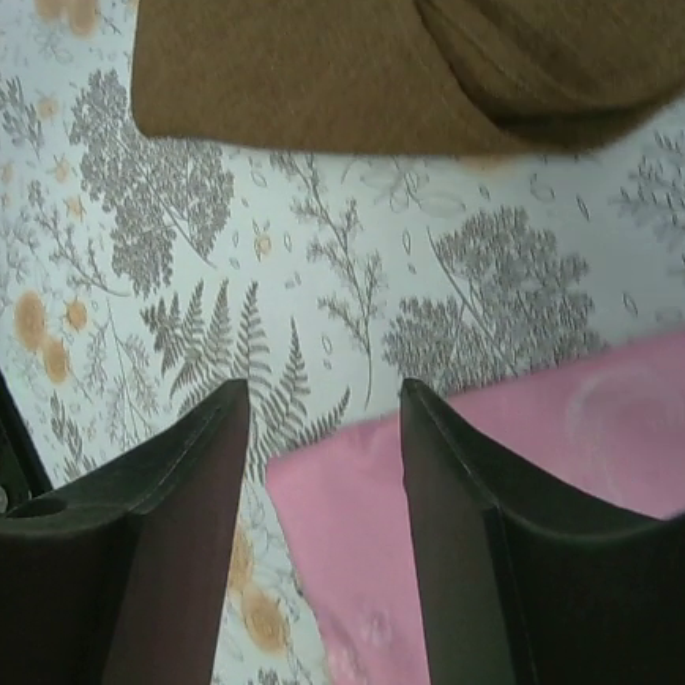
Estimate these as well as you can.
Figure out the distance from the fingertips to the cloth at (x=660, y=425). Give it in cm.
11.7
Which side of the fingers is the brown weave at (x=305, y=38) on, and how far over? Give it in cm. Positive means right.
-1.0
remaining end effector advance to the brown weave? Give it in cm.
18.9
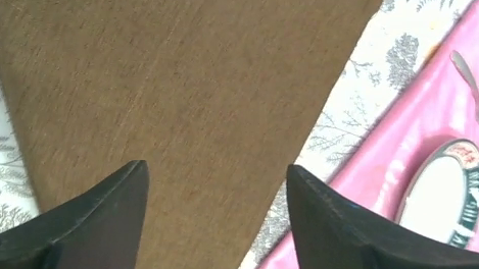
Figure out the distance from the fingertips to the cloth at (x=146, y=43). Give it in cm.
12.9
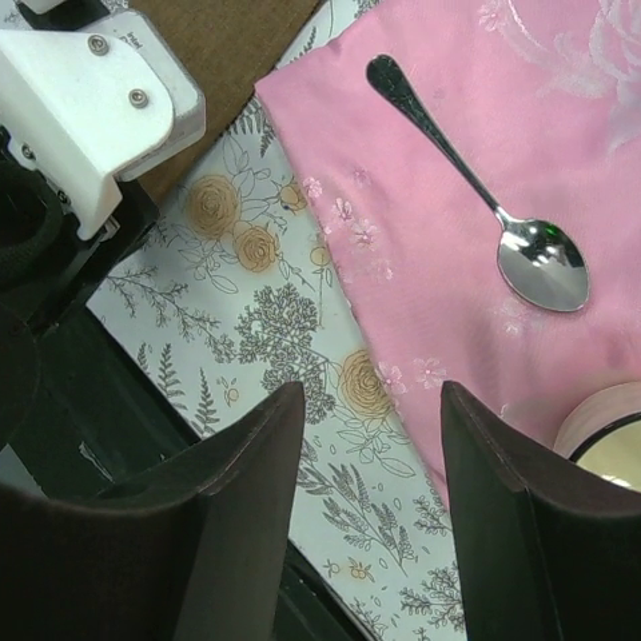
Figure out the distance from the fingertips to the spoon. Give it in cm.
13.6
